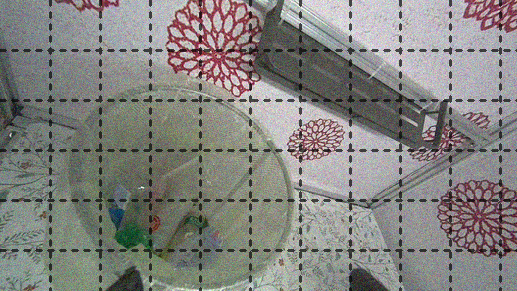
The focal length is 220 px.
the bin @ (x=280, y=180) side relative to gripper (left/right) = Right.
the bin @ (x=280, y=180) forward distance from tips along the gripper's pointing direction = 219 millimetres.
